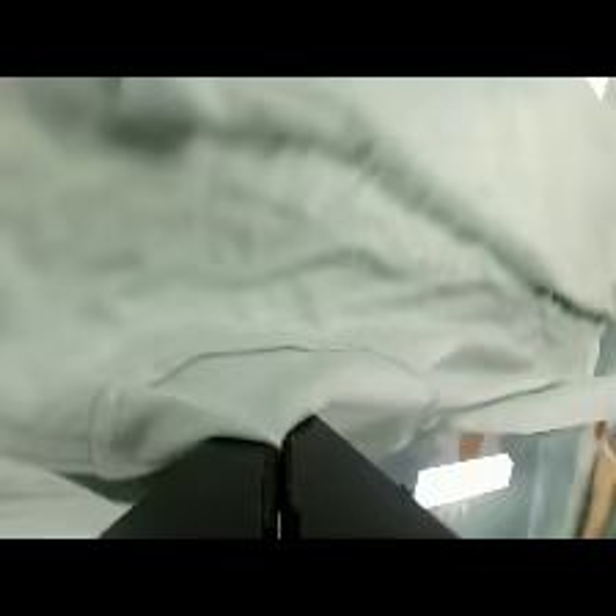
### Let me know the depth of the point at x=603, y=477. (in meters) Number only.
0.747

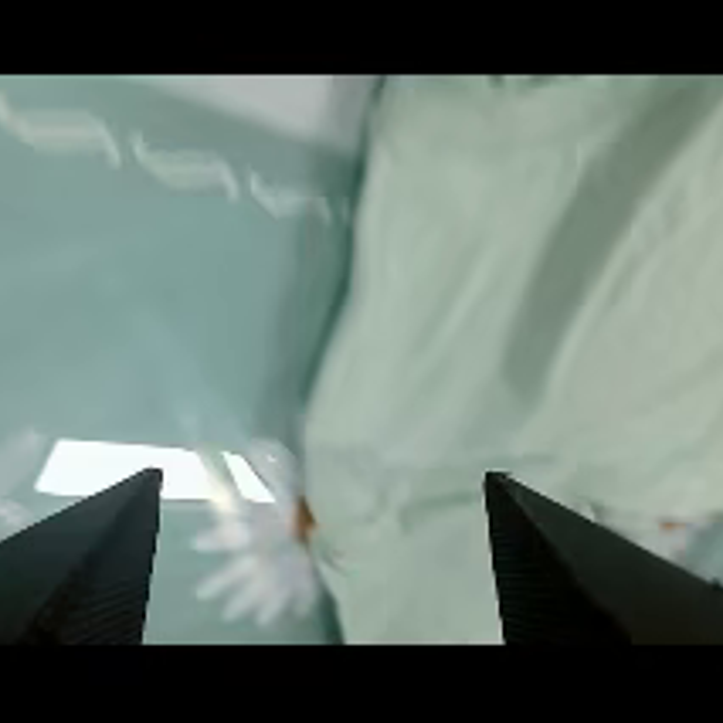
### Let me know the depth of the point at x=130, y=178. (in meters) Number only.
0.223

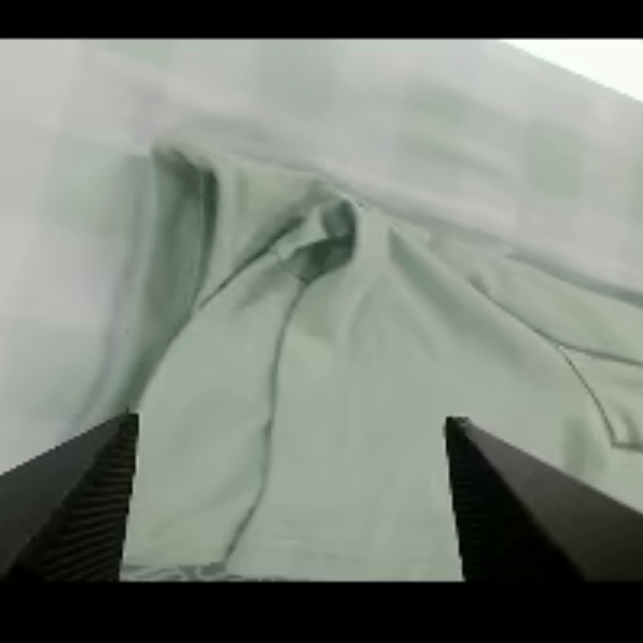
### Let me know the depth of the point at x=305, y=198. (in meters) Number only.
0.351

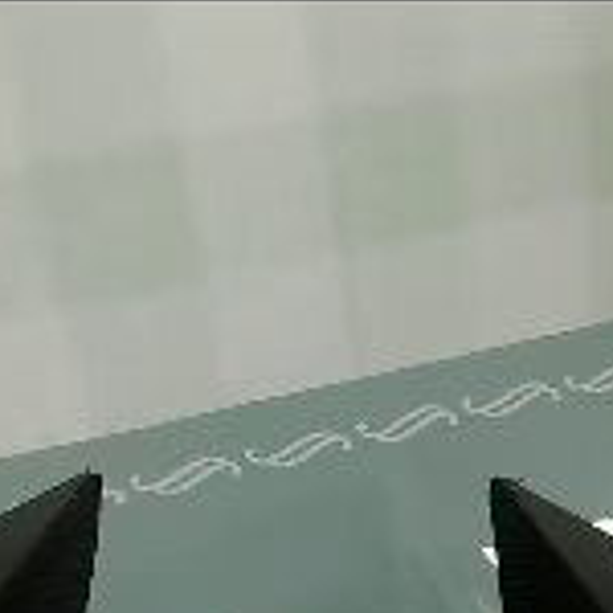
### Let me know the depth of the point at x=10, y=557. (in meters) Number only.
0.089

